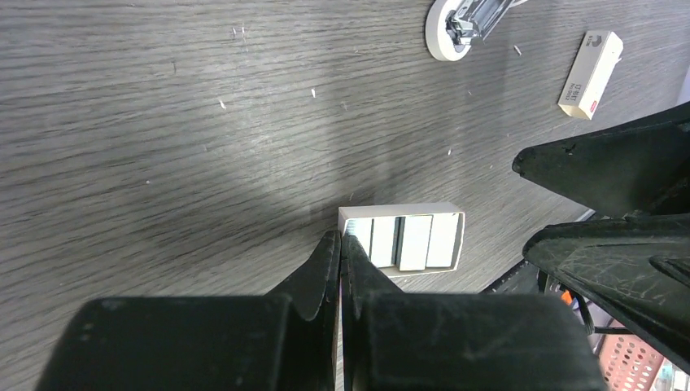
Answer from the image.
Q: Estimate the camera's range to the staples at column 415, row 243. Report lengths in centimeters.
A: 15.1
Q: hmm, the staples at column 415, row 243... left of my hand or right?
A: right
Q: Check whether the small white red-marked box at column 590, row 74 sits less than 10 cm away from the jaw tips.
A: nope
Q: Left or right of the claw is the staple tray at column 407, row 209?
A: right
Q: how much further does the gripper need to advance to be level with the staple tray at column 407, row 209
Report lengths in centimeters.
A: 1.1
